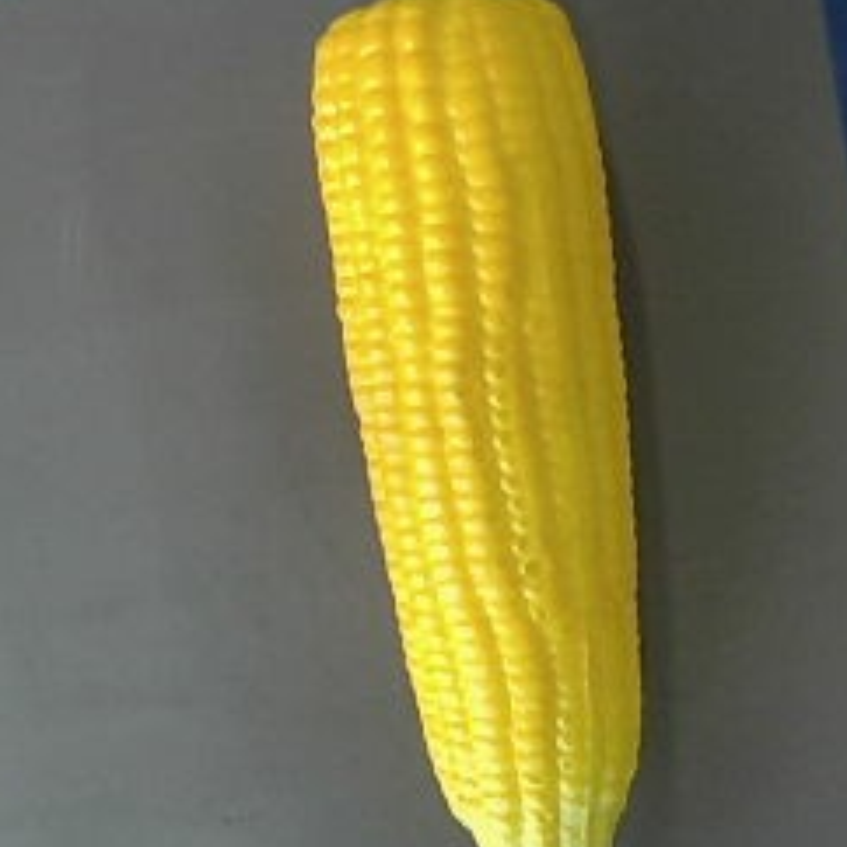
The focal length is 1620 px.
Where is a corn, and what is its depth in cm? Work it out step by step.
Pixel: (456, 148)
Edge pixels: (373, 491), (629, 456)
Size in pixels = √((629 - 373)² + (491 - 456)²) = 258 px
Physical size ≈ 4.6 cm
Distance = focal length × physical size / size in pixels = 1620 × 4.6 / 258 = 28.9 cm
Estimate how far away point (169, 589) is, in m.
0.327
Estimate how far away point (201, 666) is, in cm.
32.9
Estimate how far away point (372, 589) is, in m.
0.328
